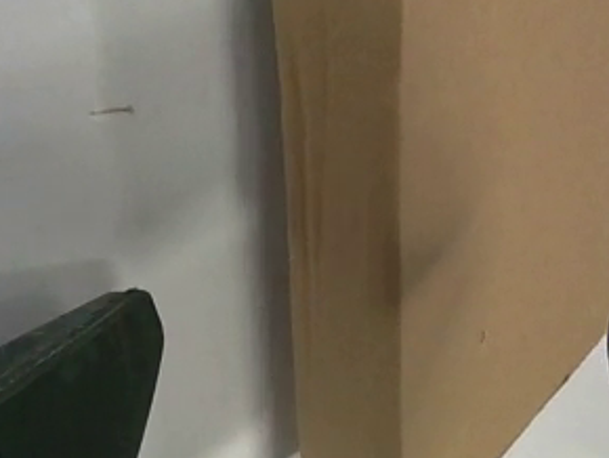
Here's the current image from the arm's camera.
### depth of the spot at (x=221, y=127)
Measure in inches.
6.8 in

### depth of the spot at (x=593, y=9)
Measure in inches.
7.9 in

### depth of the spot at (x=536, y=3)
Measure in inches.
6.9 in

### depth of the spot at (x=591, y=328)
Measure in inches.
10.4 in

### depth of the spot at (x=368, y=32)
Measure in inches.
5.5 in

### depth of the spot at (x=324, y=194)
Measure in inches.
6.2 in

